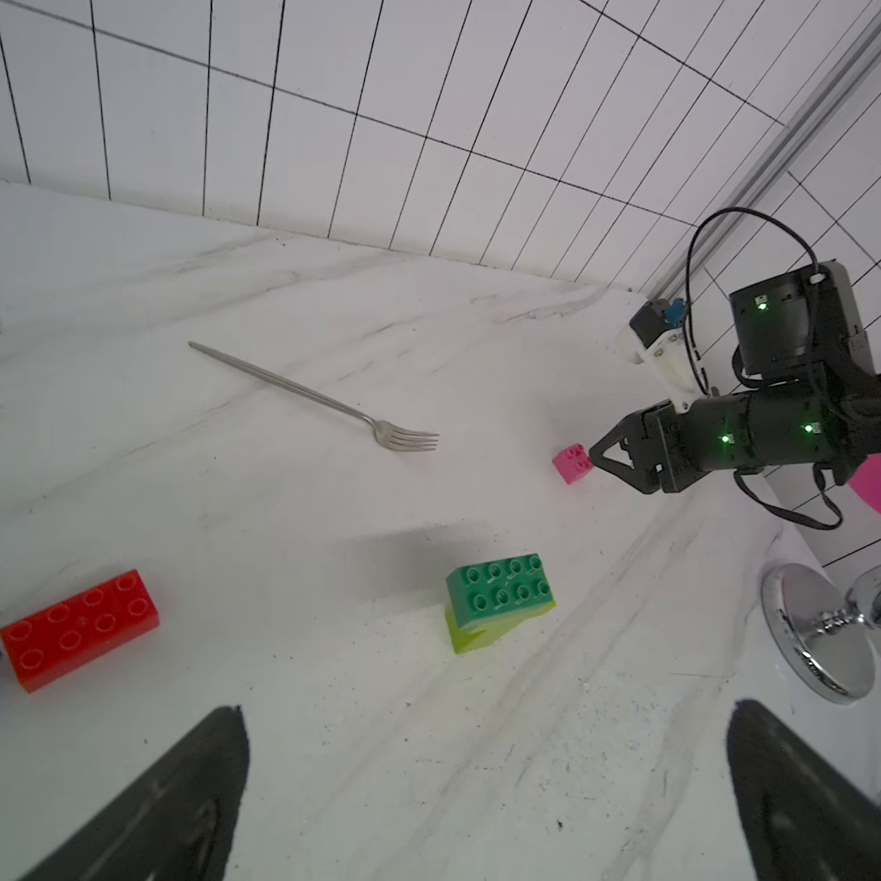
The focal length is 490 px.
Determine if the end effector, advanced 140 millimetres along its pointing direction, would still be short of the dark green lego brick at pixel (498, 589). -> yes
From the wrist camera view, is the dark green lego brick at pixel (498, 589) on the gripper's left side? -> no
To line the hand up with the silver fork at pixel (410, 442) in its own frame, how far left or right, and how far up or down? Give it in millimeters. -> left by 60 millimetres, then down by 118 millimetres
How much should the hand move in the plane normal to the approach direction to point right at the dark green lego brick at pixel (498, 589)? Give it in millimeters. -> right by 14 millimetres, then down by 131 millimetres
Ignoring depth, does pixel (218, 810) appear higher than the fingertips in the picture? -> no
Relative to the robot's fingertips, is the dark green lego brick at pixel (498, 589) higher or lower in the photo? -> higher
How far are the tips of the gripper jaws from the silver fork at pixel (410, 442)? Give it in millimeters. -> about 371 millimetres
